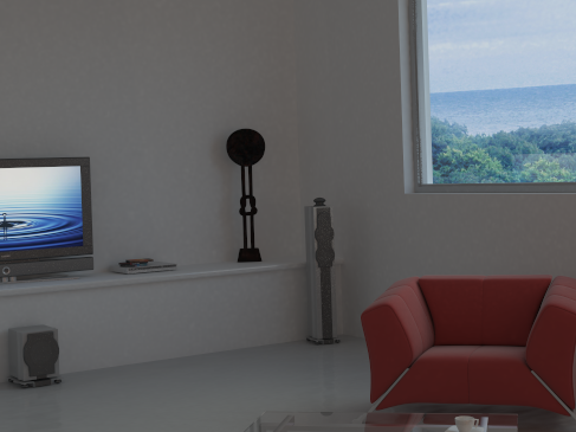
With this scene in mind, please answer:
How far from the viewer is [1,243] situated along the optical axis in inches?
306

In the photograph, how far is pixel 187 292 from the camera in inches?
323

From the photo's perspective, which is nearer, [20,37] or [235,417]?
[235,417]

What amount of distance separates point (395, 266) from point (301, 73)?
2082mm

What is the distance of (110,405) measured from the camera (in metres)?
6.54

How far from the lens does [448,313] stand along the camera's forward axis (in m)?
6.15

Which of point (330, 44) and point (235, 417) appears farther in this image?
point (330, 44)

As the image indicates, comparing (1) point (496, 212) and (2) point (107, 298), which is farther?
(2) point (107, 298)

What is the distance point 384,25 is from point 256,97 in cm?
147

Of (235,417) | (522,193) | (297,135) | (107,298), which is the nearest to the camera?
(235,417)

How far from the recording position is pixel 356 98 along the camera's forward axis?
8646 mm

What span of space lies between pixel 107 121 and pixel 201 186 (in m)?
1.00

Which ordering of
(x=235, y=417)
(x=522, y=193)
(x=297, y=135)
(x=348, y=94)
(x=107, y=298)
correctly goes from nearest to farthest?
(x=235, y=417) → (x=522, y=193) → (x=107, y=298) → (x=348, y=94) → (x=297, y=135)

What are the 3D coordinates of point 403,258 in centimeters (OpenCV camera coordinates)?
(91, 33, 823)

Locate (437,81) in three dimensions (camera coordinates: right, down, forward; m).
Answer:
(1.14, -1.03, 7.98)

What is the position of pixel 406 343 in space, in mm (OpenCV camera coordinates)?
(631, 680, 5600)

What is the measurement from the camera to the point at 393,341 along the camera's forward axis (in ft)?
18.4

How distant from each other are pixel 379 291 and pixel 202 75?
2357 millimetres

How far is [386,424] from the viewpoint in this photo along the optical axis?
457 cm

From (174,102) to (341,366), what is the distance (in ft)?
8.92

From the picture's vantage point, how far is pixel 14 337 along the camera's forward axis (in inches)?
287

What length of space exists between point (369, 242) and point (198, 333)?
1.58 m

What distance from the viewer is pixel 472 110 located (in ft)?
25.2
